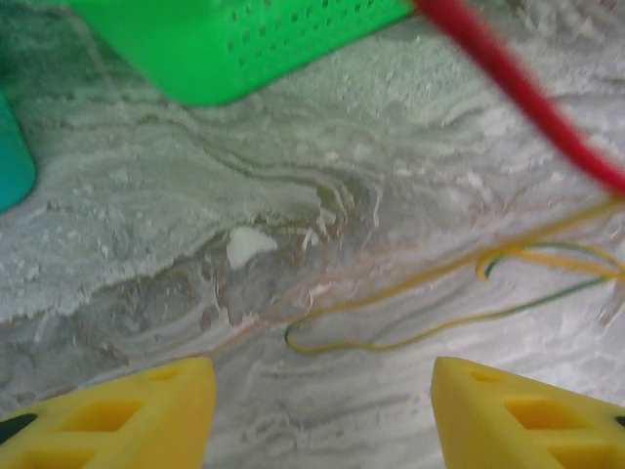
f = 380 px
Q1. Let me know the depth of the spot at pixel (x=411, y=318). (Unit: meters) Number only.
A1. 0.15

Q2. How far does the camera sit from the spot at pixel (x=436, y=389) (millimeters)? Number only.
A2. 92

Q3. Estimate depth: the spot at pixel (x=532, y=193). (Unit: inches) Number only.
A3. 7

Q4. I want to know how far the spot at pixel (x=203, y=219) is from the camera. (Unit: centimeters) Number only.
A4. 17

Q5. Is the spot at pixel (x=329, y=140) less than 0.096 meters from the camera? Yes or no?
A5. No

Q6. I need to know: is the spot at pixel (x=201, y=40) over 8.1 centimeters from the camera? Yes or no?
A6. Yes

